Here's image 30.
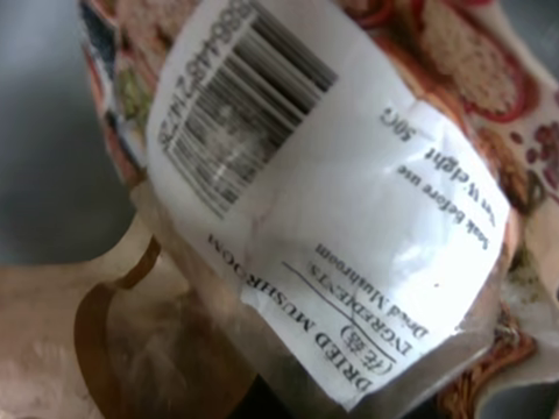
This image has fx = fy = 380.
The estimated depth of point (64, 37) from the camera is 5.4 in.
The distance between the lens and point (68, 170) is 5.5 in.
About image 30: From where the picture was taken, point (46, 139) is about 5.5 in away.
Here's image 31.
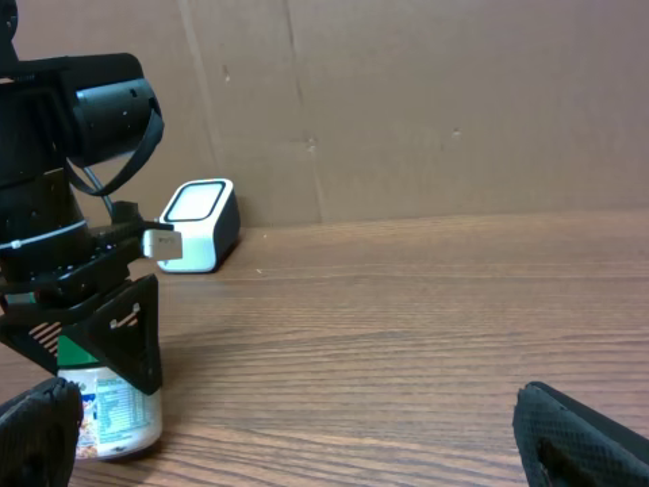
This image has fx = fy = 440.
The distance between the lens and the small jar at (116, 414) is 11.2 in.
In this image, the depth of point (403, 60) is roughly 21.2 in.
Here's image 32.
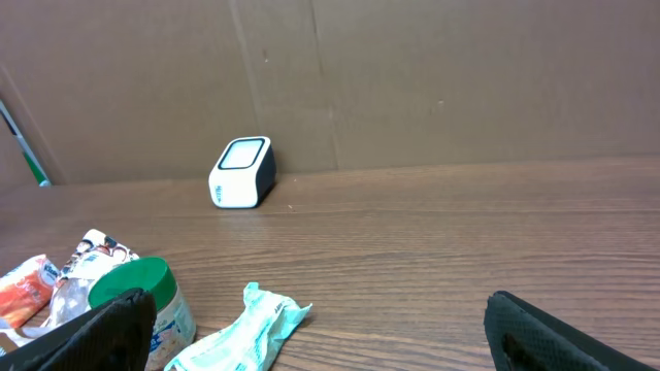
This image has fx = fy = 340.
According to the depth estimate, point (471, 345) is 10.9 in from the camera.
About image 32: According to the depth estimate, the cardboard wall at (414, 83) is 21.7 in from the camera.
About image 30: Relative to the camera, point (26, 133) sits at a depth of 5.5 in.
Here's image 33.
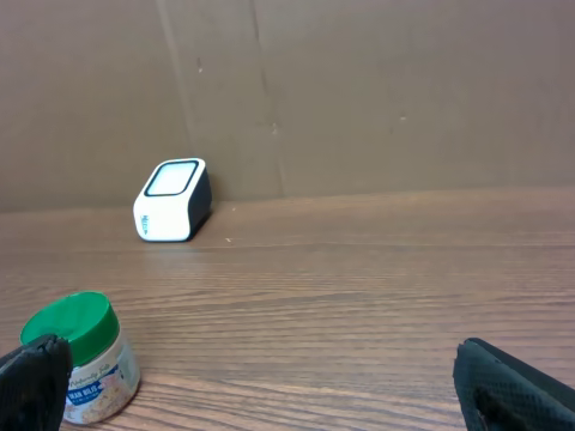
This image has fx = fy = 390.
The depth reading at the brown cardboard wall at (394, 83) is 21.5 in.
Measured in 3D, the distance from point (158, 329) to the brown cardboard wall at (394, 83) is 17.3 in.
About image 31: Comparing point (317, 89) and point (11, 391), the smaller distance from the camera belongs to point (11, 391).
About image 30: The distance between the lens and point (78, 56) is 5.4 in.
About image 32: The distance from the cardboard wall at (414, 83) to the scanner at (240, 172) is 12.6 in.
